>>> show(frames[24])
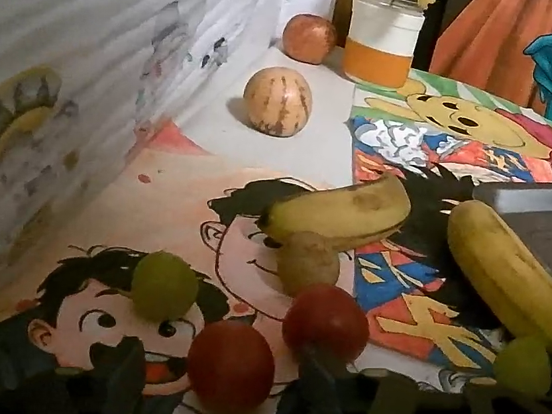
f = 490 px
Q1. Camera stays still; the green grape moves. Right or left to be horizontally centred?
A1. Right.

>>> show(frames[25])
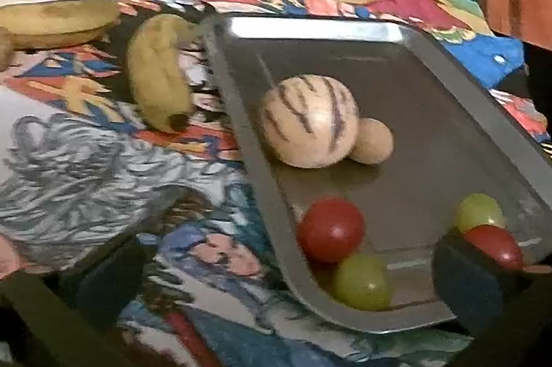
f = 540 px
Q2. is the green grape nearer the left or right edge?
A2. Right.

